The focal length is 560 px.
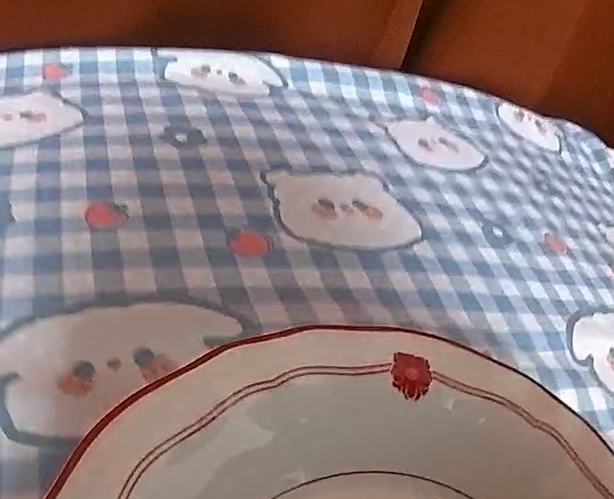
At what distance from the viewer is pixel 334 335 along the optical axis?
0.142 m

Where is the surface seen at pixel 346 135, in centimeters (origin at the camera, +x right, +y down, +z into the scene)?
(3.4, -9.1, 43.7)

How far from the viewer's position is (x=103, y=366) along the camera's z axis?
219 mm

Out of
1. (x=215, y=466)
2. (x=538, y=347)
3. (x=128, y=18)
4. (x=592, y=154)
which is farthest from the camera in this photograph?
(x=592, y=154)

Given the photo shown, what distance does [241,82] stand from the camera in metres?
0.460

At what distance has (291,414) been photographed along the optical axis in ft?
0.425

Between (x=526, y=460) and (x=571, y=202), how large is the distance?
430mm

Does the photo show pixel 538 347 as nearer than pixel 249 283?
No

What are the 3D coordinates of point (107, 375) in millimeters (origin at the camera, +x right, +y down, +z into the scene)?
(-82, 51, 216)

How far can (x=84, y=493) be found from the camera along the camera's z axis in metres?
0.096

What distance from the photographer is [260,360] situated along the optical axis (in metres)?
0.130

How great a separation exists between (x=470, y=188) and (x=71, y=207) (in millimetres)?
298

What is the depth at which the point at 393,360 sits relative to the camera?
14.4 centimetres

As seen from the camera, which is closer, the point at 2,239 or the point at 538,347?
the point at 2,239

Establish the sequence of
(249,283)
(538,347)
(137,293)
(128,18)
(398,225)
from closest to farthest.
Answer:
(137,293)
(249,283)
(538,347)
(398,225)
(128,18)

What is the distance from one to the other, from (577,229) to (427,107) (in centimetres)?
17.3

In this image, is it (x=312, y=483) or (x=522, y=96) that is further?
(x=522, y=96)

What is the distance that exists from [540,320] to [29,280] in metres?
0.301

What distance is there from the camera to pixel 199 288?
26.8cm

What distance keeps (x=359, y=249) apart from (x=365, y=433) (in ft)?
0.651

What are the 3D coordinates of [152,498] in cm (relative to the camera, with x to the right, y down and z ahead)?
(-3.1, 5.1, 10.4)

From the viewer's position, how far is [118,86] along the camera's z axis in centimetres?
40.8

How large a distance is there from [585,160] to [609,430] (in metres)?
0.394
